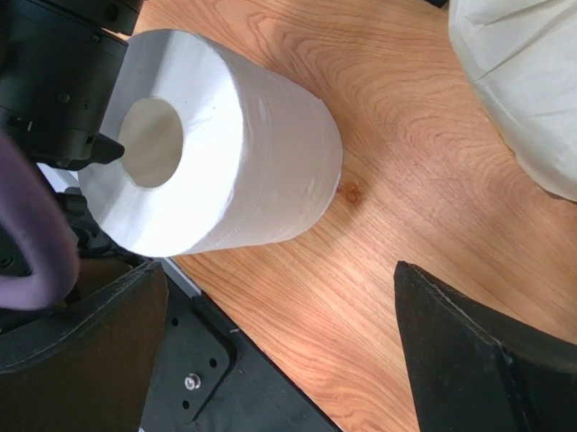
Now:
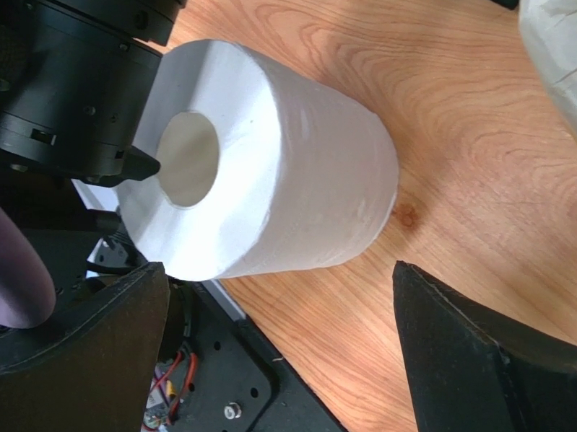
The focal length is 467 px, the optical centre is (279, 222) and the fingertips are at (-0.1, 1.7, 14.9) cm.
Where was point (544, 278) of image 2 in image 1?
[468, 243]
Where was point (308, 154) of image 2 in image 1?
[266, 138]
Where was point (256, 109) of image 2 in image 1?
[217, 97]
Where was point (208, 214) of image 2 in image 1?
[173, 195]
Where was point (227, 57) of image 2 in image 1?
[188, 47]
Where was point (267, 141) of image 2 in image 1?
[230, 126]
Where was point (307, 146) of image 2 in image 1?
[265, 131]
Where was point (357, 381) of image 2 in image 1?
[309, 345]
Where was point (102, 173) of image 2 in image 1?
[72, 157]
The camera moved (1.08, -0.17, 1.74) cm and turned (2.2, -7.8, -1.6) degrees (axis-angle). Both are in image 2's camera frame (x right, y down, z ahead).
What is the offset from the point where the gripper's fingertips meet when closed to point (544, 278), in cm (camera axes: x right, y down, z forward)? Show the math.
Match in image 1: (468, 243)
Lens distortion: small
Corrected for the turn = (468, 243) rotated by (-2.2, 7.8, 1.6) degrees = (546, 270)
Shift in y = 270 - 278 = -8 px, too small to triangulate
Depth ~ 20.0 cm
Right of the camera = (x - centre x) * depth / focal length = (544 - 279) * 20.0 / 467 = 11.3 cm
Down from the camera = (y - centre y) * depth / focal length = (278 - 222) * 20.0 / 467 = 2.4 cm
Offset = (right, down, depth) - fingertips = (11.3, 2.4, 20.0) - (-0.1, 1.7, 14.9) = (11.4, 0.7, 5.1) cm
If I closed now, would that point be between the fingertips? no
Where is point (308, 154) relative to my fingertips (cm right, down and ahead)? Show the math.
Match in image 1: (266, 138)
Lens distortion: small
Corrected for the turn = (266, 138) rotated by (-2.2, 7.8, 1.6) degrees = (332, 157)
Shift in x = 332 - 308 = 24 px
Pixels from centre = 332 - 279 = 53 px
Depth = (focal length * move right - pixels from centre * move ahead) / shift = (467 * 1.08 - 53 * 1.74) / 24 = (504.36 - 92.22) / 24 = 412.14 / 24 = 17.2 cm
Right of the camera = (x - centre x) * depth / focal length = (308 - 279) * 17.2 / 467 = 1.1 cm
Down from the camera = (y - centre y) * depth / focal length = (154 - 222) * 17.2 / 467 = -2.5 cm
Offset = (right, down, depth) - fingertips = (1.1, -2.5, 17.2) - (-0.1, 1.7, 14.9) = (1.2, -4.2, 2.3) cm
If I closed now, would that point be between the fingertips? no
